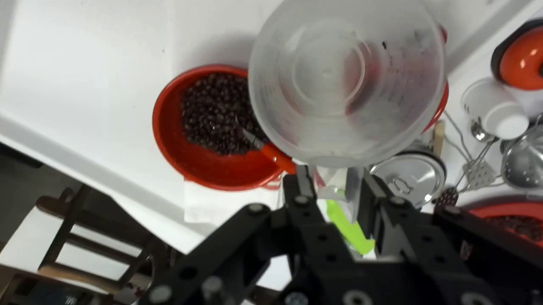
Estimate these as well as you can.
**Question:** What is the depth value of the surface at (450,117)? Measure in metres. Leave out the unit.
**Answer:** 0.381

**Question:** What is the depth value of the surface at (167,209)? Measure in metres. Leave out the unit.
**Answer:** 0.503

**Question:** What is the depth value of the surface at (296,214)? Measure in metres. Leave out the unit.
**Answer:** 0.120

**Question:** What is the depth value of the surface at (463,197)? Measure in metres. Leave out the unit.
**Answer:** 0.451

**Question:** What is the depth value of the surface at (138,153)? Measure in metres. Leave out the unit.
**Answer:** 0.446

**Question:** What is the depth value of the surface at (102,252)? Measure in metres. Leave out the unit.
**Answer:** 1.052

